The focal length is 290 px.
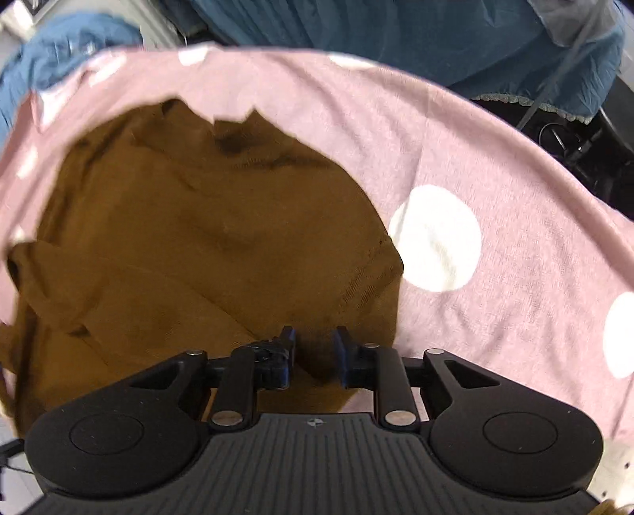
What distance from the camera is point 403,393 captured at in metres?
0.07

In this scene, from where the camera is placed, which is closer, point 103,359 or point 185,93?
point 103,359

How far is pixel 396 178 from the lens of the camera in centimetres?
19.3

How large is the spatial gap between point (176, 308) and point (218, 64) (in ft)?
0.80

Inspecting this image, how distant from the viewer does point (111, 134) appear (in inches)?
7.96

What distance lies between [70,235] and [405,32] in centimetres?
67.4

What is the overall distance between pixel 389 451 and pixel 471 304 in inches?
5.98

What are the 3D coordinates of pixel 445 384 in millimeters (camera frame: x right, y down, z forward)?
(33, 31, 66)

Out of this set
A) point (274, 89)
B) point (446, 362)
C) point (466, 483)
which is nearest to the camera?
point (466, 483)

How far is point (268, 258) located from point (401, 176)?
106mm

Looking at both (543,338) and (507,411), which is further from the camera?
(543,338)

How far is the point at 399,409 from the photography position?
59mm

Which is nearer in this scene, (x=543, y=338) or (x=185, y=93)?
(x=543, y=338)

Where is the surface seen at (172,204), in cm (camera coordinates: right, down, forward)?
(-9.9, -4.0, 18.2)

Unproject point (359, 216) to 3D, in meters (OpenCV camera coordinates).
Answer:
(0.025, -0.028, 0.176)

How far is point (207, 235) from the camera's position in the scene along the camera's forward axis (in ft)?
0.57

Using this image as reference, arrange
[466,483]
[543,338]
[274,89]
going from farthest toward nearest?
1. [274,89]
2. [543,338]
3. [466,483]

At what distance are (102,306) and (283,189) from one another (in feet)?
0.48

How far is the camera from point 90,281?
165 millimetres

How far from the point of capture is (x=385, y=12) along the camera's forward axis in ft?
1.47

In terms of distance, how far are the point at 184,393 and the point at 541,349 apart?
204 millimetres

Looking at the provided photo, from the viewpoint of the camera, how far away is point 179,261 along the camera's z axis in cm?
17.1

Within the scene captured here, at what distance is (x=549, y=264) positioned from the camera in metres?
0.16
